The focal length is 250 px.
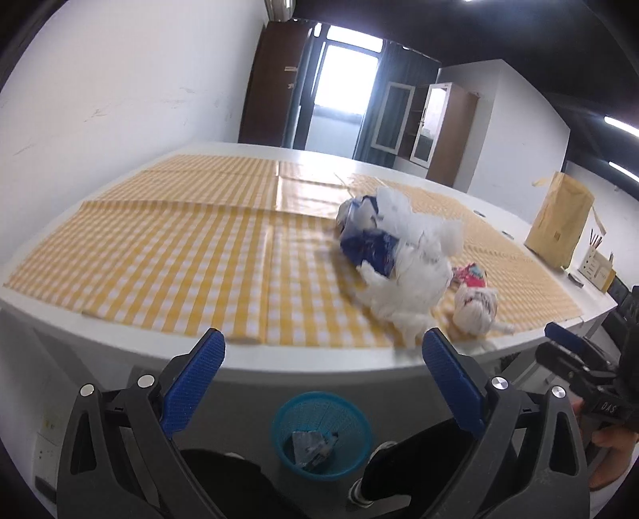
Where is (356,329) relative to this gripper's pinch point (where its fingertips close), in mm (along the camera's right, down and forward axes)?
(32, 26, 93)

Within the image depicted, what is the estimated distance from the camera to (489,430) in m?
0.044

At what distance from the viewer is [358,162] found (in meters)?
1.144

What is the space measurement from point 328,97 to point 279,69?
1.475 meters

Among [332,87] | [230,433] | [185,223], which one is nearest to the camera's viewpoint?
[185,223]

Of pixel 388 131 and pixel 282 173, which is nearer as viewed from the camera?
pixel 282 173

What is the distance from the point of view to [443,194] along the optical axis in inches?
40.69

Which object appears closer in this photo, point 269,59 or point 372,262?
point 372,262

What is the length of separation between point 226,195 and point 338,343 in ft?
1.210

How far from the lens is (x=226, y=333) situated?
0.604 feet

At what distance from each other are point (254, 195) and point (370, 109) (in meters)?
3.268

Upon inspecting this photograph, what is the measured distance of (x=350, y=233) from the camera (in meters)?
0.316

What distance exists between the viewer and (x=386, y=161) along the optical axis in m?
3.240

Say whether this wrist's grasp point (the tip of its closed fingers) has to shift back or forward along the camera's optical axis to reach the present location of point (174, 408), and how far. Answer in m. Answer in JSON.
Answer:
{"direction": "back", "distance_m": 0.070}

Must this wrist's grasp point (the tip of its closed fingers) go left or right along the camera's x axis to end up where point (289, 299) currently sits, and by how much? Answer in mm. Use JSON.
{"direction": "left", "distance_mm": 32}

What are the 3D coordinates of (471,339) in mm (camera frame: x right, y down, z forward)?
(174, 87, 239)

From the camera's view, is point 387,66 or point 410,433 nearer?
point 410,433

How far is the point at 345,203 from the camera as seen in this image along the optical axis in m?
0.352

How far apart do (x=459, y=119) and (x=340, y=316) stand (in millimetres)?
2851

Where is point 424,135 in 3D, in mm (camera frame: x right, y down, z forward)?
(1202, -1535, 2434)

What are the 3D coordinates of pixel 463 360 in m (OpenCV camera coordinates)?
(0.054, 0.037, 0.078)

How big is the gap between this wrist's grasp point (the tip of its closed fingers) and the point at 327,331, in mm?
88

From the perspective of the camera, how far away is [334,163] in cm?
96.6

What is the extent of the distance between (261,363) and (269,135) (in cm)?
247.3

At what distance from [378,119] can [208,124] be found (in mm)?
2537

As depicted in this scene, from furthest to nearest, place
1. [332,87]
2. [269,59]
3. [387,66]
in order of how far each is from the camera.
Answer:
[332,87] → [387,66] → [269,59]

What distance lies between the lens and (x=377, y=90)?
2714mm
